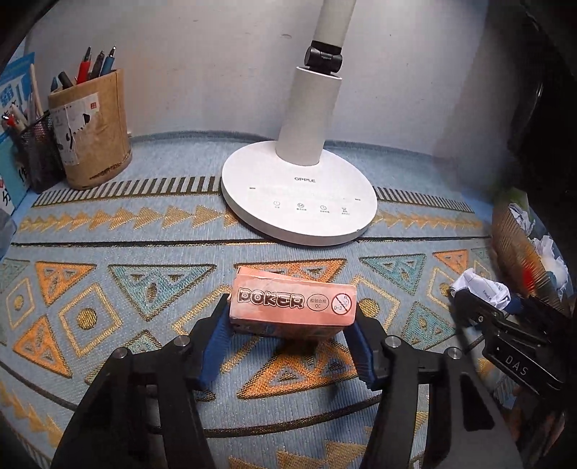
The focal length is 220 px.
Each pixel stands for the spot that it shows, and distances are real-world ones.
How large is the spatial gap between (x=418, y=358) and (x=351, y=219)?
0.14 meters

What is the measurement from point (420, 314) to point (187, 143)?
316 mm

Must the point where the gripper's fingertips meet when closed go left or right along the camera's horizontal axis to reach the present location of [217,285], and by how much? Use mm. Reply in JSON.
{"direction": "left", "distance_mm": 45}

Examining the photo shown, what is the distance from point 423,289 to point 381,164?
0.21m

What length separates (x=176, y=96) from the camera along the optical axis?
204 mm

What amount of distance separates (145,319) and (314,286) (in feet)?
0.35

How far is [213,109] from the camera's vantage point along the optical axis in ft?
0.75

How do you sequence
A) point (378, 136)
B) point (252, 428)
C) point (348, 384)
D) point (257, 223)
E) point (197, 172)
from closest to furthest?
point (252, 428) → point (348, 384) → point (257, 223) → point (197, 172) → point (378, 136)

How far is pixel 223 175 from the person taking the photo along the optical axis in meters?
0.19

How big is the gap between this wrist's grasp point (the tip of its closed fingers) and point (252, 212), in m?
0.07

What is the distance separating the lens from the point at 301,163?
223 millimetres

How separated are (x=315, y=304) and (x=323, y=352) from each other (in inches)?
2.08

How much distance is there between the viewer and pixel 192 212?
0.18 metres

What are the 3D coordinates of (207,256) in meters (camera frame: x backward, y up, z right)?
(-0.153, -0.011, -0.056)

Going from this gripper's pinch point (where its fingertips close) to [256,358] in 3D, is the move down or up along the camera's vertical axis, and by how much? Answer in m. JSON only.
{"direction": "down", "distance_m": 0.033}

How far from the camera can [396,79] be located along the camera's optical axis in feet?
0.70

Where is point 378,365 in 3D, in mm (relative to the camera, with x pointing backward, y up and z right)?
(-64, -43, 32)

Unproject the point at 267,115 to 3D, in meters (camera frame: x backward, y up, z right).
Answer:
(-0.248, 0.159, -0.024)

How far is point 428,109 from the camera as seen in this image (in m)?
0.25

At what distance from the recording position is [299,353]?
121mm

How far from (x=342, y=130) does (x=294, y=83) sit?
13.0 centimetres

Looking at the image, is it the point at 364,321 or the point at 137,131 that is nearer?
the point at 364,321

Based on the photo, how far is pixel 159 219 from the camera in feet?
0.54

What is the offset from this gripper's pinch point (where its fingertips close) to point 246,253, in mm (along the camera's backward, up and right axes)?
(-31, 26, -28)

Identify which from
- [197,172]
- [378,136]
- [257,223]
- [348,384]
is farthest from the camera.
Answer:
[378,136]

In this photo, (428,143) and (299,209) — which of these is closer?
(299,209)
